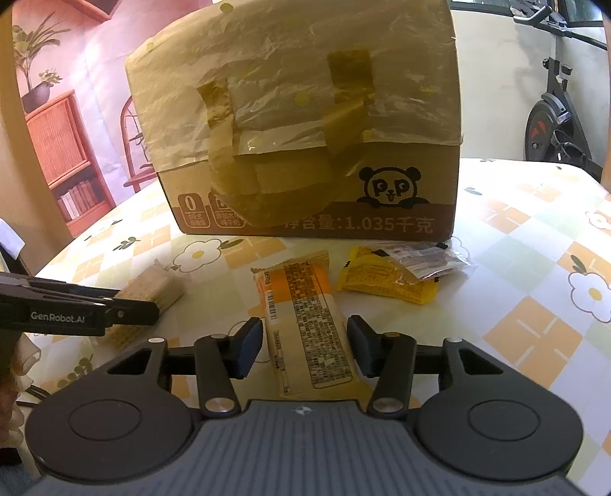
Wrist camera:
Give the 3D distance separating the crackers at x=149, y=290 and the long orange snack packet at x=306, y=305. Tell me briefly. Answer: Just about 0.145 m.
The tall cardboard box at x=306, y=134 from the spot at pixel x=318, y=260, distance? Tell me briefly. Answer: About 0.094 m apart.
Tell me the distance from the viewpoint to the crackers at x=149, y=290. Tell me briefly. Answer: Close to 0.206 m.
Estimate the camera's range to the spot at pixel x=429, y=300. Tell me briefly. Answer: 0.168 m.
